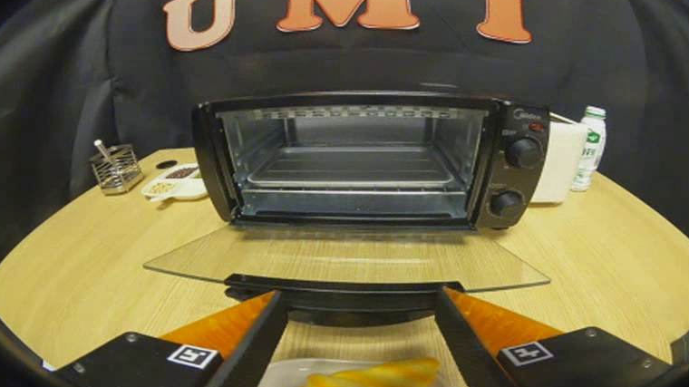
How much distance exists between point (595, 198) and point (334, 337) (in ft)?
1.920

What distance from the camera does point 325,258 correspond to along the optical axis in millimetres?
339

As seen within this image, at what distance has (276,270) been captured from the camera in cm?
32.1

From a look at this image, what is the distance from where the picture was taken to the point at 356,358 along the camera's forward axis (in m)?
0.222

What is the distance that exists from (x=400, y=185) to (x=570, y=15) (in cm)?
82.4

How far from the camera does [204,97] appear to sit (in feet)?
2.616

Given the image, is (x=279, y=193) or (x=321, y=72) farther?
(x=321, y=72)

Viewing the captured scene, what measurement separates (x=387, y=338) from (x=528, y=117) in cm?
28.4

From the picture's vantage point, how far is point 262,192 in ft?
1.199

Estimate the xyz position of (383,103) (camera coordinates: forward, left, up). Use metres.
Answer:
(0.268, -0.036, 0.098)

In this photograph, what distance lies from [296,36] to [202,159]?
57.2 cm

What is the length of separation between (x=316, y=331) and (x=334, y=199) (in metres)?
0.185

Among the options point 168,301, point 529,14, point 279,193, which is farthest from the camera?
point 529,14

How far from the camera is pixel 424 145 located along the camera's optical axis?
0.508 metres

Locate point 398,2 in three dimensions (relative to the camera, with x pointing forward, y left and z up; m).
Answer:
(0.594, -0.129, 0.562)

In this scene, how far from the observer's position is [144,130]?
0.868 metres

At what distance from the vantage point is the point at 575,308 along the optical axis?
0.238 meters

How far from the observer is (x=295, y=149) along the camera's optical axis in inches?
19.53

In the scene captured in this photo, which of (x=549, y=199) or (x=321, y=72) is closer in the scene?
(x=549, y=199)

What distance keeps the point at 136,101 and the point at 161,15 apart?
360 millimetres

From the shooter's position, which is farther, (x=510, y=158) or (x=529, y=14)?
(x=529, y=14)

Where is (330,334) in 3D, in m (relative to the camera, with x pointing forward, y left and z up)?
(0.246, 0.015, -0.151)

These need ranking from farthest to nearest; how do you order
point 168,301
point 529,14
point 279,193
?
point 529,14 → point 279,193 → point 168,301
